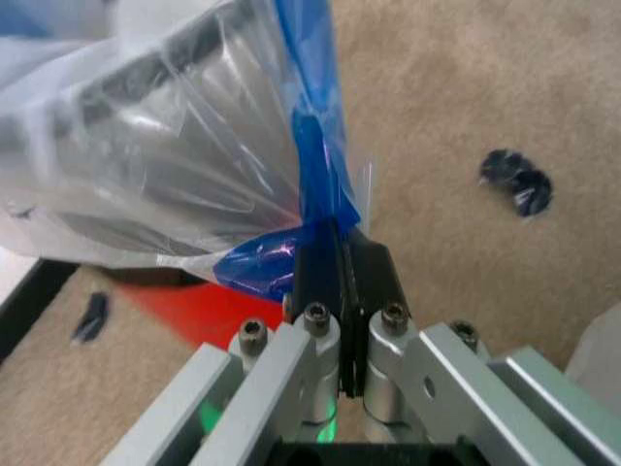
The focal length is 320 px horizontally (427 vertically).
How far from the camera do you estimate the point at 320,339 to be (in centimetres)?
9.0

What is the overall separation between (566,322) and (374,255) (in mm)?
328

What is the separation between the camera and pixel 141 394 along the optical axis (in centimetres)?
40.6

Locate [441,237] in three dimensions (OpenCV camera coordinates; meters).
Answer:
(0.166, 0.002, 0.393)

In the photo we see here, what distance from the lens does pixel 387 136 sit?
479mm

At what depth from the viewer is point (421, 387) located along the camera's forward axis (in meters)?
0.08

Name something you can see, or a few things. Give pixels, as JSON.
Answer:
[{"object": "trash bin", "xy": [209, 310]}, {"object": "garbage bag", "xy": [184, 165]}]

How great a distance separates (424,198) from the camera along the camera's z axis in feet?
1.38

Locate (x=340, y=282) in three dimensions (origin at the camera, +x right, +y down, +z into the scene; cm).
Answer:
(1.1, 1.2, 10.7)

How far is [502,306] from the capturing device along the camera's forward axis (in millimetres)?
348

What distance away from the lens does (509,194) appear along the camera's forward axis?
39.4 cm

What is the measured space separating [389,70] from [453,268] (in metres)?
0.29

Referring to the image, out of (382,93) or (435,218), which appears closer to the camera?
(435,218)

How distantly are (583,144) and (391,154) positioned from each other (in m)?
0.24

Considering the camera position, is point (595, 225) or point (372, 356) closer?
point (372, 356)

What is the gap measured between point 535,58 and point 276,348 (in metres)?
0.57

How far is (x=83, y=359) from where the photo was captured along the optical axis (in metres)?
0.44

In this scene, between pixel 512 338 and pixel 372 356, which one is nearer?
pixel 372 356
